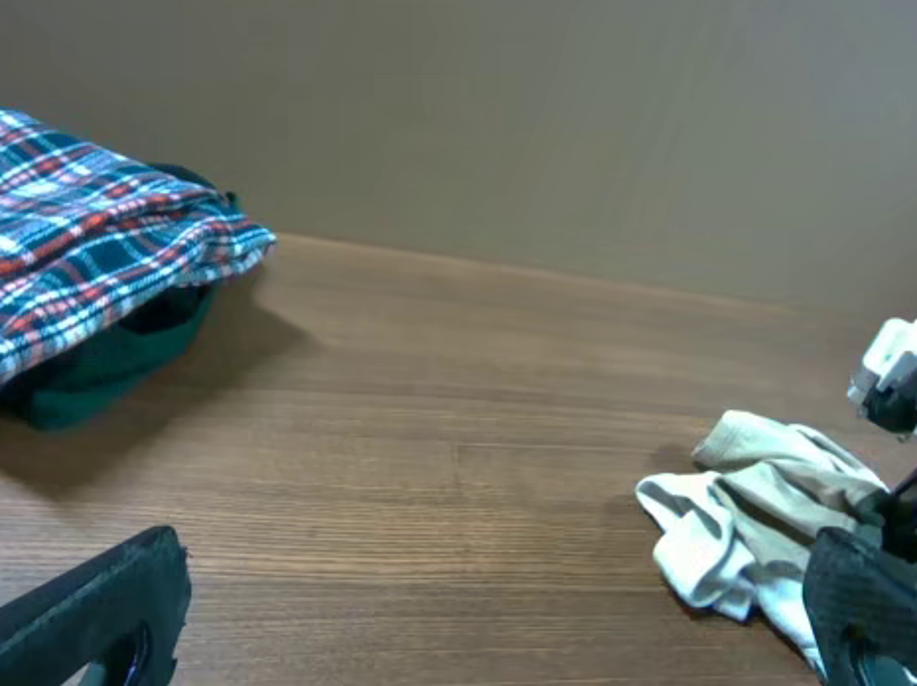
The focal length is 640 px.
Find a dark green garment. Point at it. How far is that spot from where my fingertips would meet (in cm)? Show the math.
Where the fingertips would meet: at (496, 559), depth: about 9.5 cm
Dark green garment: at (64, 391), depth: about 32.6 cm
Ahead = object depth - fingertip depth = 32.6 - 9.5 = 23.1 cm
Right of the fingertips: about -22.5 cm
Down from the fingertips: about -0.4 cm
Total distance = sqrt(ahead^2 + right^2 + down^2) = sqrt(23.1^2 + (-22.5)^2 + (-0.4)^2) = 32.2 cm
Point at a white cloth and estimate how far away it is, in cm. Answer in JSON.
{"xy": [740, 515], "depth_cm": 36.1}
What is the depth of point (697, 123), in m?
0.590
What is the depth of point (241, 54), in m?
0.508
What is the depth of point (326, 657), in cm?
25.5
